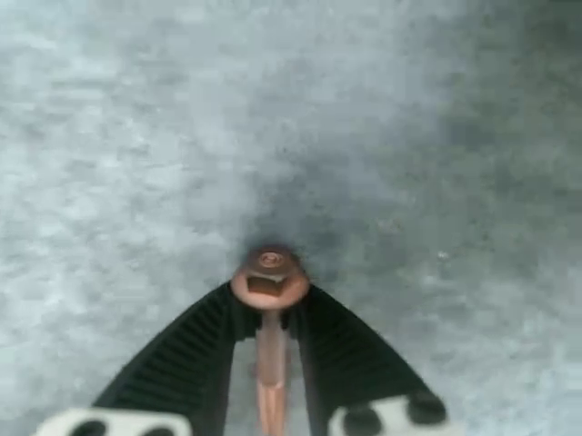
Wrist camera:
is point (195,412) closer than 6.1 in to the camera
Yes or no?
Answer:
yes
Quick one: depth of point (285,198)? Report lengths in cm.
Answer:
I'd say 11.0 cm.
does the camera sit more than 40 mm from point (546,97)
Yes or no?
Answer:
yes
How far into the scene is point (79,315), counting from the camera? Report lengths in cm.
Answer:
It's 13.2 cm away.
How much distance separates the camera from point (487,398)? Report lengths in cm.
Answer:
14.4 cm, roughly.
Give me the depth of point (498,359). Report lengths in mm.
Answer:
Roughly 135 mm.
